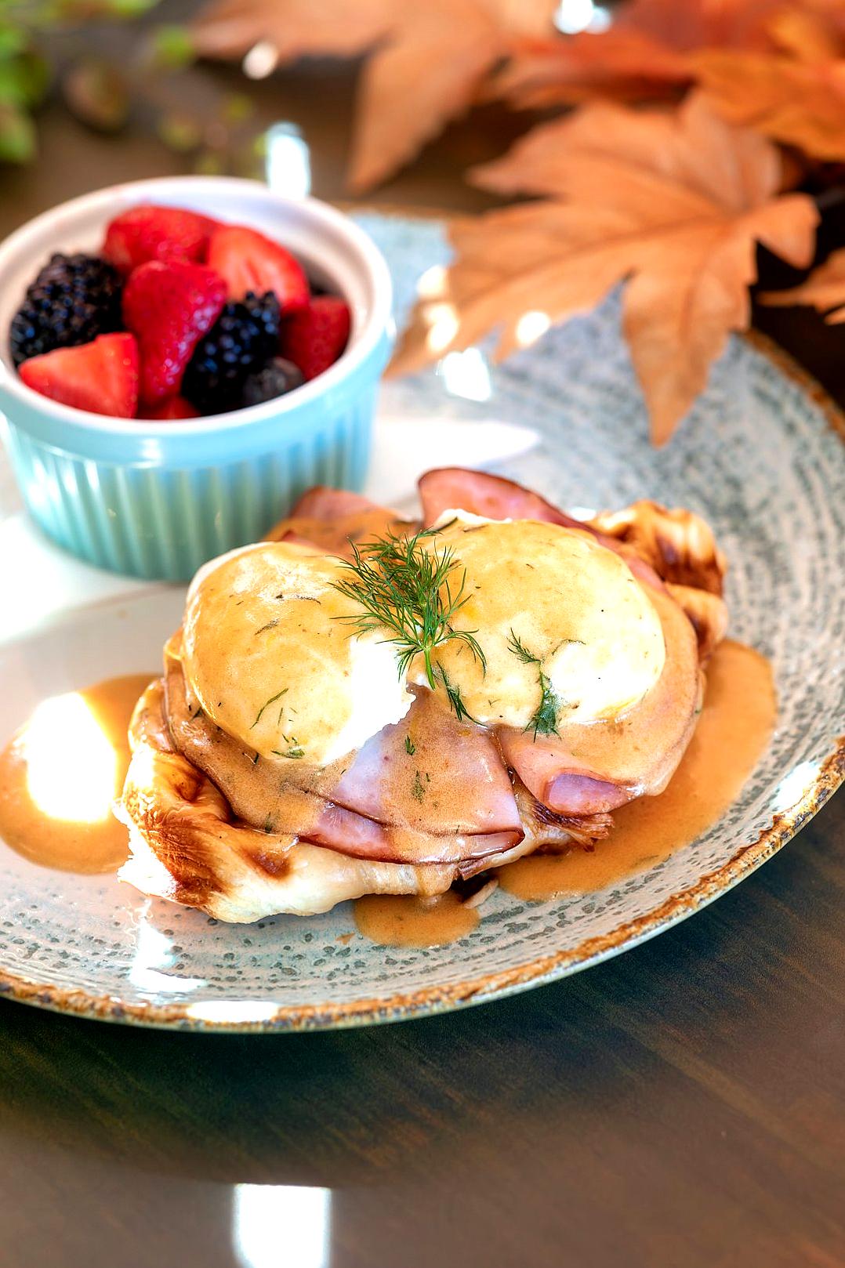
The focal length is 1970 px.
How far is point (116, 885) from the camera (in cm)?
44.8
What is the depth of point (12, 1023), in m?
0.425
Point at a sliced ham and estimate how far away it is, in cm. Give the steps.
Position in the image: (367, 786)
Opposite edges: (174, 743), (516, 814)
Apparent span = √((516 - 174)² + (814 - 743)²) = 349 px
Actual span ≈ 7.7 cm
Distance from the camera = focal length × actual span / apparent span = 1970 × 7.7 / 349 = 43.5 cm
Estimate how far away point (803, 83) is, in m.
0.598
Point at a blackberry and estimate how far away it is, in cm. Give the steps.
Position in the image: (233, 353)
Opposite edges: (196, 406), (273, 293)
Apparent span = √((273 - 196)² + (406 - 293)²) = 137 px
Actual span ≈ 3.5 cm
Distance from the camera = focal length × actual span / apparent span = 1970 × 3.5 / 137 = 50.3 cm
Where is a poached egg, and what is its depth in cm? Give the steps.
Position in the image: (545, 623)
Opposite edges: (437, 534), (640, 699)
Apparent span = √((640 - 437)² + (699 - 534)²) = 262 px
Actual span ≈ 5.8 cm
Distance from the camera = focal length × actual span / apparent span = 1970 × 5.8 / 262 = 43.6 cm
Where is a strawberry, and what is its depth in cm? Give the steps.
Position in the image: (170, 320)
Opposite edges: (150, 404), (183, 260)
Apparent span = √((183 - 150)² + (404 - 260)²) = 148 px
Actual span ≈ 3.8 cm
Distance from the camera = focal length × actual span / apparent span = 1970 × 3.8 / 148 = 50.6 cm
